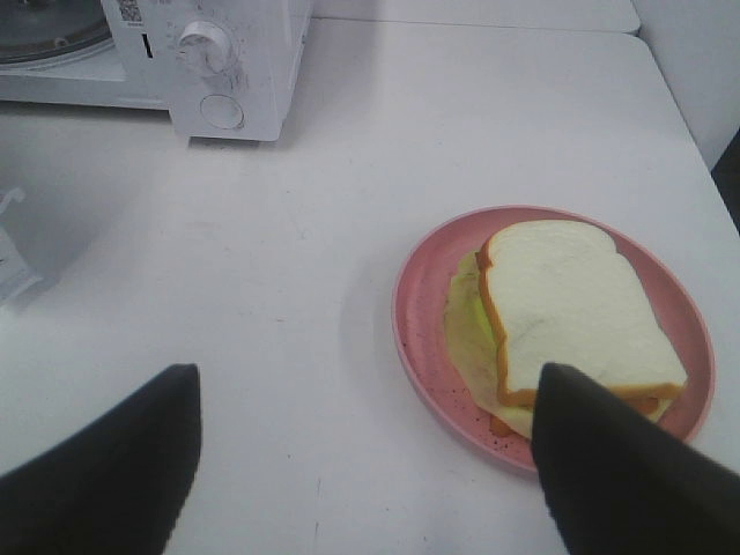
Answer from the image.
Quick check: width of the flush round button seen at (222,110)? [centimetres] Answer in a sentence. The span of the flush round button seen at (222,110) from edge to edge is 3.5 cm.
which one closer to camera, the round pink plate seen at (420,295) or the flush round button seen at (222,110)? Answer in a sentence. Measured from the camera, the closer of the round pink plate seen at (420,295) and the flush round button seen at (222,110) is the round pink plate.
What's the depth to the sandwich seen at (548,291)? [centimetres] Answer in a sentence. The sandwich seen at (548,291) sits 37.1 cm from the camera.
